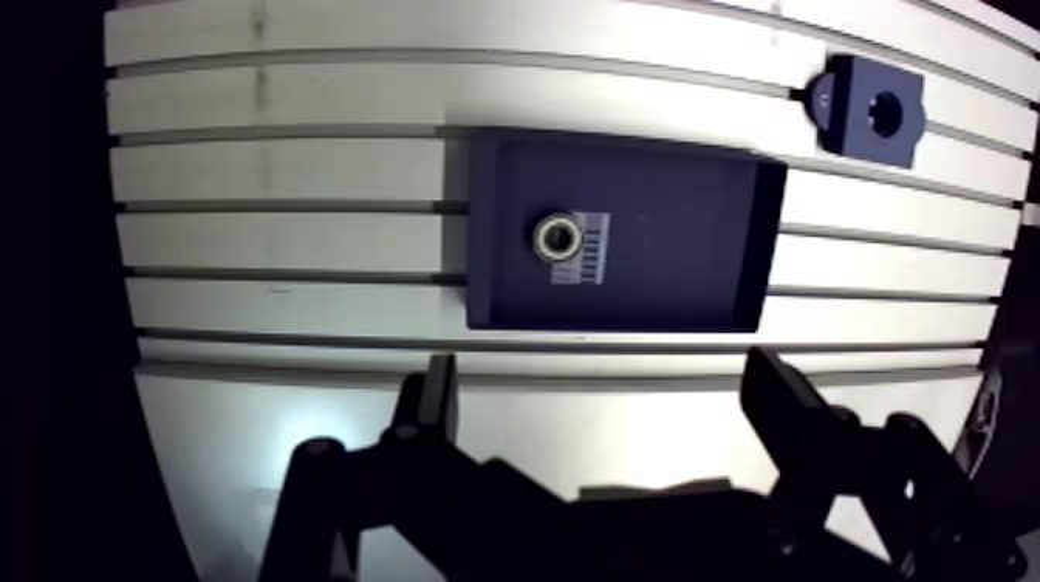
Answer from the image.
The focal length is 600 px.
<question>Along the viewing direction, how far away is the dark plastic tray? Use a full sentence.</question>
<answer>Relative to the camera, the dark plastic tray sits at a depth of 15.6 inches.</answer>
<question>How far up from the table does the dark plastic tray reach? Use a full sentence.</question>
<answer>In this pose, the height of the dark plastic tray is 1.2 inches.</answer>
